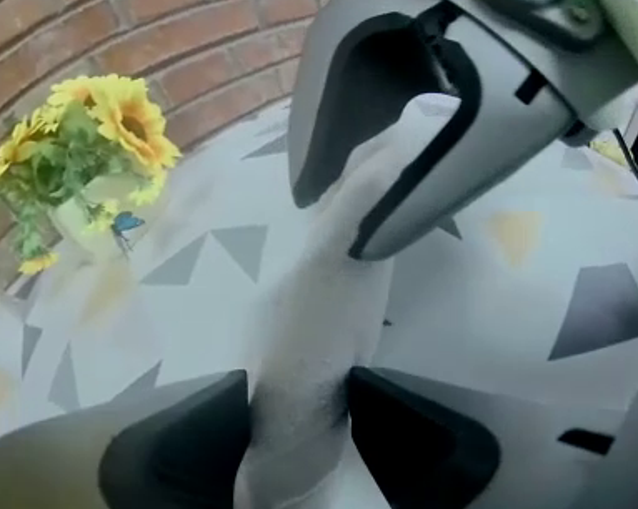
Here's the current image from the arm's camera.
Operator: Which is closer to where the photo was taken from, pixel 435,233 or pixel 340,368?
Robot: Of the two, pixel 435,233 and pixel 340,368, the one nearest the camera is pixel 340,368.
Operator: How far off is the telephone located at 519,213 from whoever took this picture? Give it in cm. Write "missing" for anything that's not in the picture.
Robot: missing
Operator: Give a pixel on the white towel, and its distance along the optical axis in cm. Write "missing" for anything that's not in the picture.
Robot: 309,321, 10.7 cm
